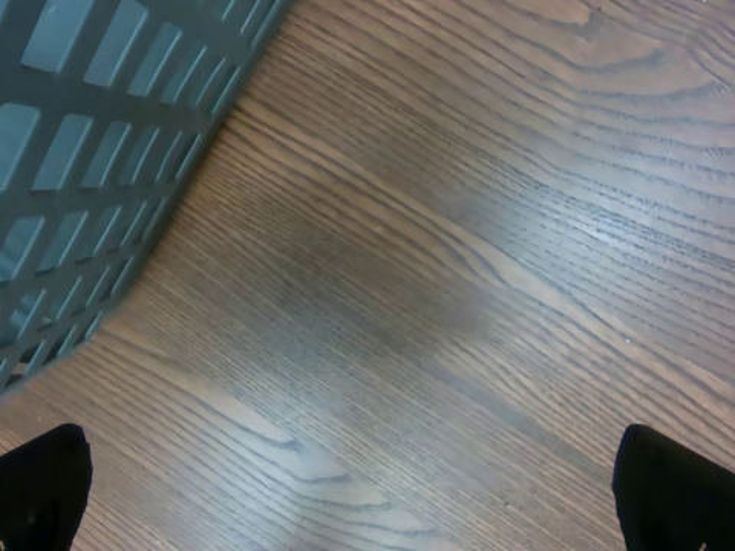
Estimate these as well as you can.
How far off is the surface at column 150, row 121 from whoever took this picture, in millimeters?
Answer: I'd say 185 mm.
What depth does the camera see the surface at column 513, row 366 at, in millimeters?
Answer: 282 mm.
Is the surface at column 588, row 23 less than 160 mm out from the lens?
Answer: no
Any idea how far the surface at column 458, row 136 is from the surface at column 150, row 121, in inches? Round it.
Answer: Roughly 6 in.
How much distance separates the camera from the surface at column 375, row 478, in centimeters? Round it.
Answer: That's 30 cm.
